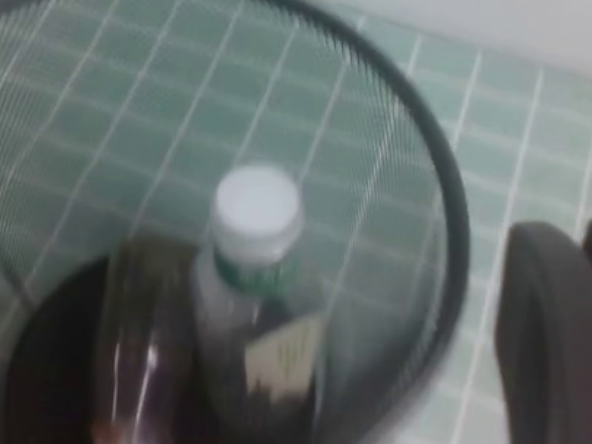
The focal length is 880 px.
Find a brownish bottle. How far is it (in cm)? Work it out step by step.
Location: (146, 339)
Endpoints: (96, 343), (191, 357)
Apparent span = √((191 - 96)² + (357 - 343)²) = 96 px
True span ≈ 5.6 cm
Distance = focal length × true span / apparent span = 880 × 5.6 / 96 = 51.3 cm
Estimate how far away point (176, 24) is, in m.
0.713
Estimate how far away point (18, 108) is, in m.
0.665
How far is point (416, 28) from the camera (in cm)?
69.6
